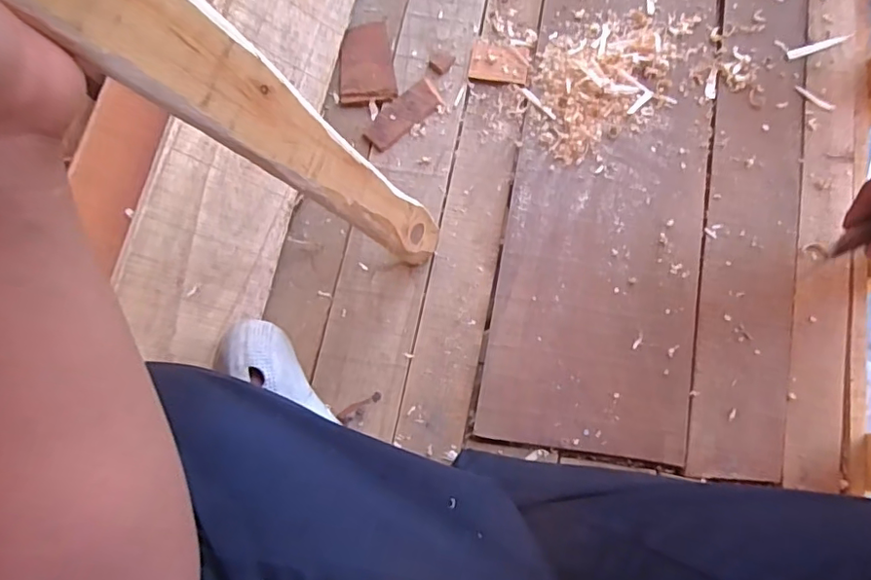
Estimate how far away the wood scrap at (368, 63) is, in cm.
59.6
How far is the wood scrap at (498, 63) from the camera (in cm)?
59.9
